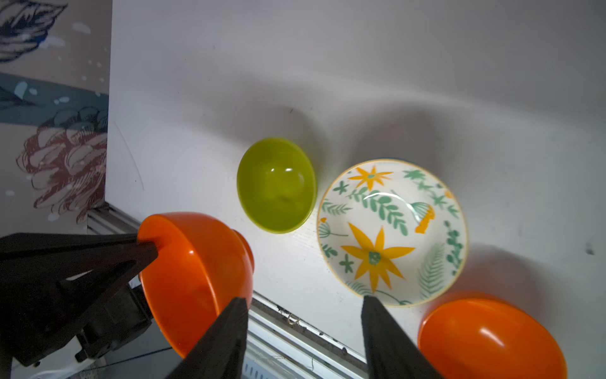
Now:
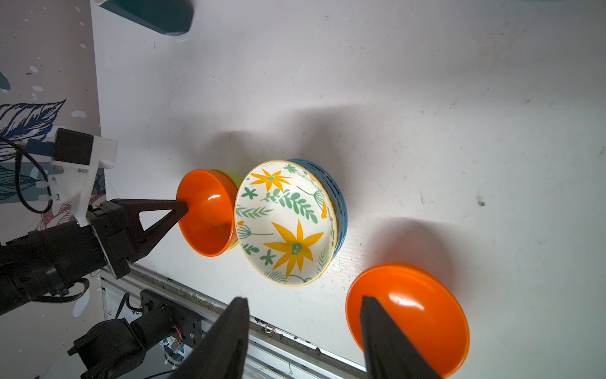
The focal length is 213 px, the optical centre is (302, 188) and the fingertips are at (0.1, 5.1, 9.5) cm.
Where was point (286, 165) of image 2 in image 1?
[412, 169]
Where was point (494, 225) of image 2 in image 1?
[596, 277]
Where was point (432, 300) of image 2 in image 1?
[520, 341]
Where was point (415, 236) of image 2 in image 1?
[501, 268]
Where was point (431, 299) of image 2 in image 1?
[518, 340]
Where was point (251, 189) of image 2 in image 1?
[345, 184]
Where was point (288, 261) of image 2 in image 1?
[369, 272]
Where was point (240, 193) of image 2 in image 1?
[333, 186]
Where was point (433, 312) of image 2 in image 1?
[517, 352]
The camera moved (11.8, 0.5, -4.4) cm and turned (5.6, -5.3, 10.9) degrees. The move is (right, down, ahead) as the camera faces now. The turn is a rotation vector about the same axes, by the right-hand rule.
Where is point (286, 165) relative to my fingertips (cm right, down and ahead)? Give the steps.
Same point in image 1: (412, 169)
Lens distortion: small
Corrected for the turn = (412, 169) rotated by (-5.6, 5.3, -10.9) degrees = (433, 166)
Shift in x = 433 - 286 = 147 px
Pixels from centre = 433 - 302 = 131 px
Depth = (focal length × move right - pixels from centre × move ahead) / shift = (213 × 11.8 - 131 × (-4.4)) / 147 = (2513.4 - (-576.4)) / 147 = 3089.8 / 147 = 21.0 cm
Right of the camera ≈ -1.6 cm
Down from the camera ≈ -2.1 cm
Offset = (right, down, depth) - fingertips = (-1.6, -2.1, 21.0) - (0.1, 5.1, 9.5) = (-1.7, -7.2, 11.5) cm
Between the fingers? no
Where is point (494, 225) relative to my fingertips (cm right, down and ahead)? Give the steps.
Same point in image 1: (596, 277)
Lens distortion: small
Corrected for the turn = (596, 277) rotated by (-5.6, 5.3, -10.9) degrees = (692, 247)
Shift in x = 692 - 494 = 198 px
Pixels from centre = 692 - 302 = 390 px
Depth = (focal length × move right - pixels from centre × move ahead) / shift = (213 × 11.8 - 390 × (-4.4)) / 198 = (2513.4 - (-1716)) / 198 = 4229.4 / 198 = 21.4 cm
Right of the camera ≈ 19.3 cm
Down from the camera ≈ 3.5 cm
Offset = (right, down, depth) - fingertips = (19.3, 3.5, 21.4) - (0.1, 5.1, 9.5) = (19.2, -1.6, 11.9) cm
Between the fingers? no
